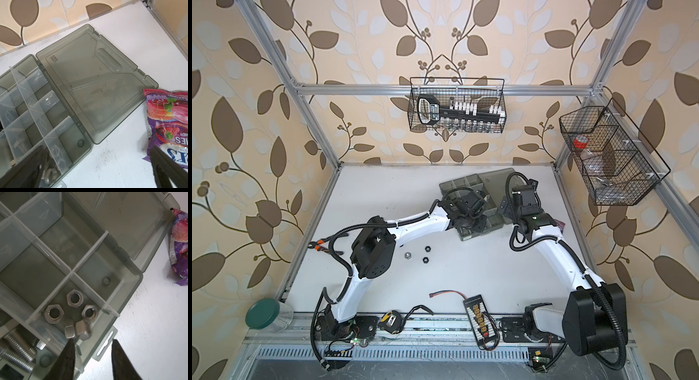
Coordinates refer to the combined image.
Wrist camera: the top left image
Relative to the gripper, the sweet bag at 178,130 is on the right.
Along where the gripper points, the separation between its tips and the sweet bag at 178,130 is 0.08 meters.
